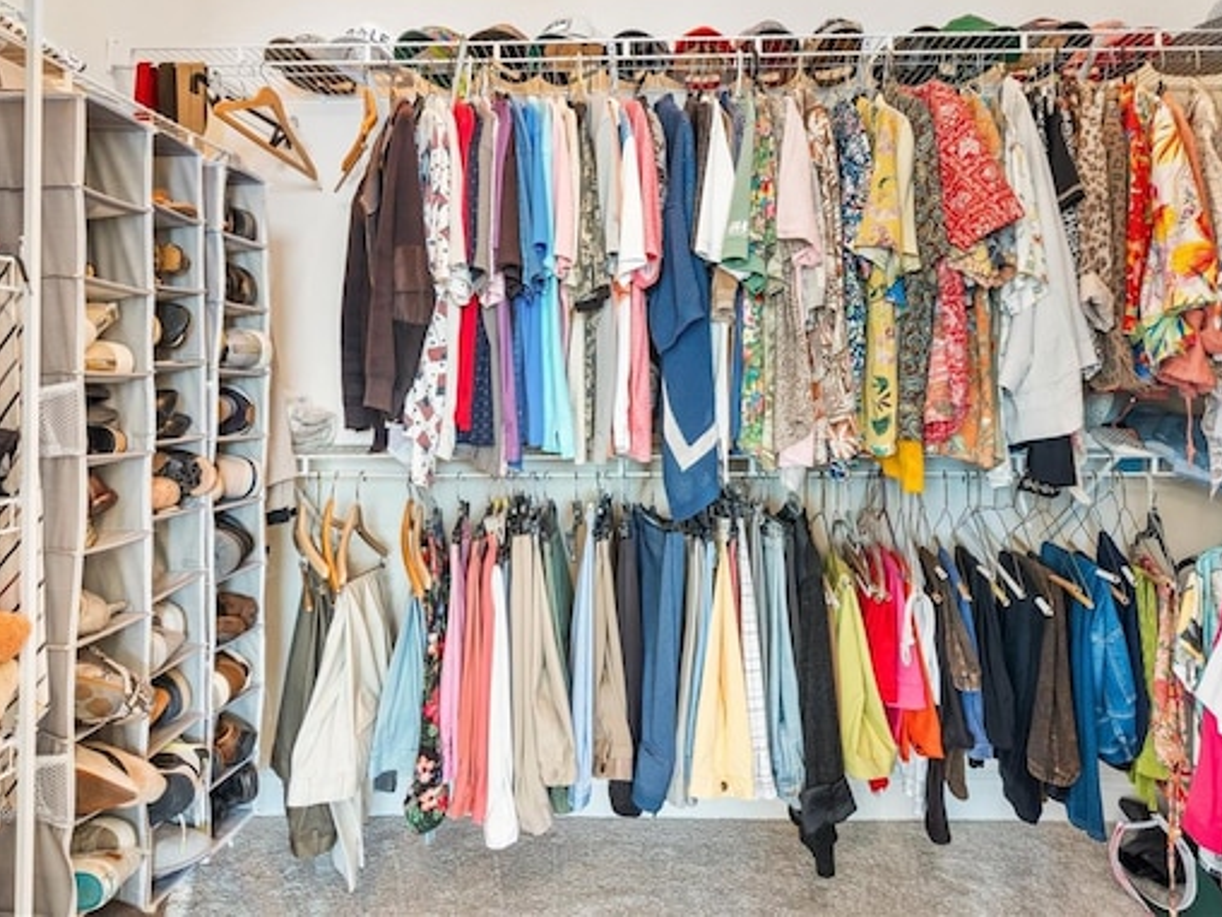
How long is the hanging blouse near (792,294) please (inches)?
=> I make the hanging blouse near (792,294) about 30.3 in.
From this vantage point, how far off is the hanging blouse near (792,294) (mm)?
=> I'd estimate 1780 mm.
